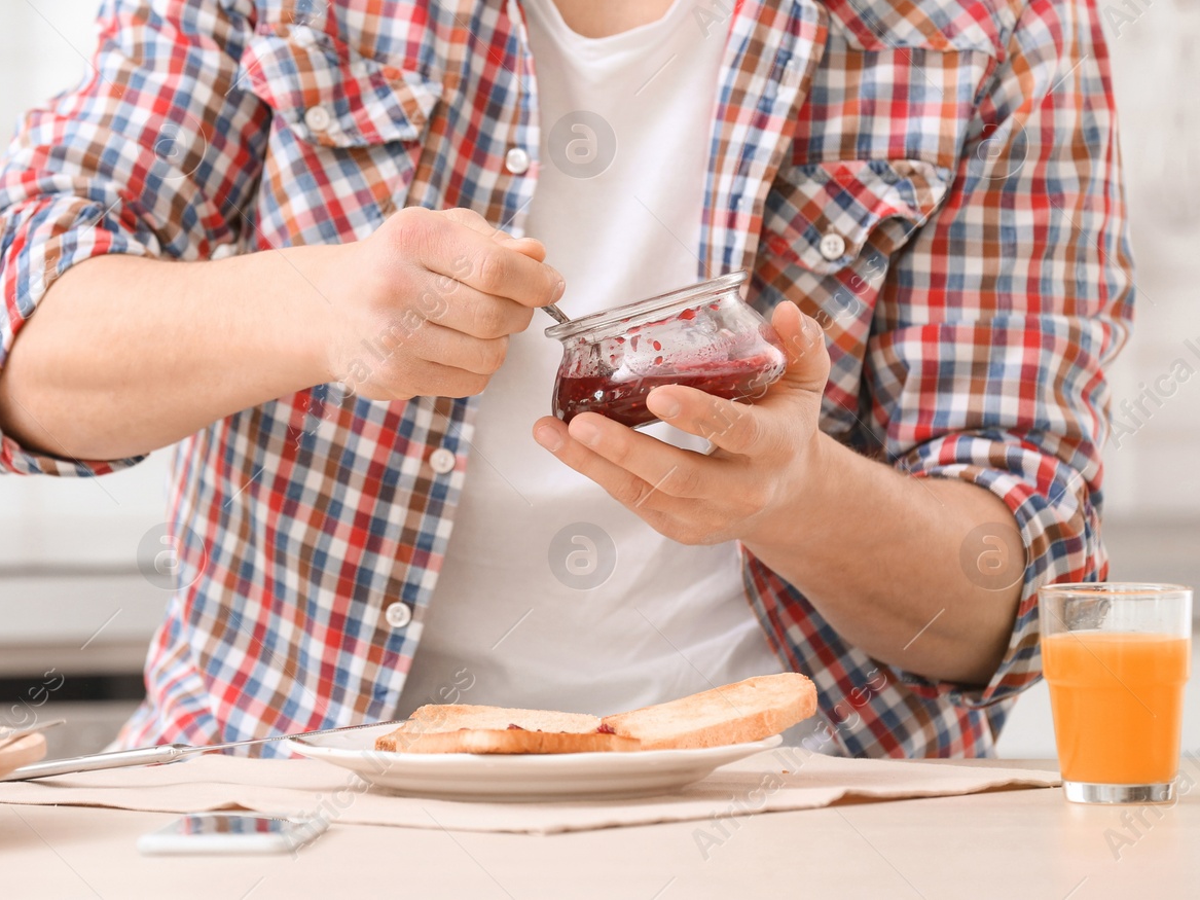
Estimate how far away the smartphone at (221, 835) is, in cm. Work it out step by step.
Edges: (146, 834), (321, 834)
Real span parallel to the image plane: about 7.0 cm
Span in pixels = 321 - 146 = 175 px
Focal length: about 4260 px
Distance from the camera = focal length * real span / span in pixels = 4260 * 7.0 / 175 = 170.4 cm
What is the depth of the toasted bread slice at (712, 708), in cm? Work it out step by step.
Edges: (612, 732), (810, 679)
Real span parallel to the image plane: about 8.9 cm
Span in pixels = sqrt((810 - 612)^2 + (732 - 679)^2) = 205 px
Distance from the camera = focal length * real span / span in pixels = 4260 * 8.9 / 205 = 184.9 cm
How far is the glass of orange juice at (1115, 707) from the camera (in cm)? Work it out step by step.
Edges: (1115, 582), (1115, 804)
Real span parallel to the image plane: about 9.5 cm
Span in pixels = 804 - 582 = 222 px
Distance from the camera = focal length * real span / span in pixels = 4260 * 9.5 / 222 = 182.3 cm
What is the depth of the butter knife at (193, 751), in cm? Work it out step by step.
Edges: (5, 776), (400, 721)
Real span parallel to the image plane: about 17.7 cm
Span in pixels = sqrt((400 - 5)^2 + (776 - 721)^2) = 399 px
Distance from the camera = focal length * real span / span in pixels = 4260 * 17.7 / 399 = 189.0 cm
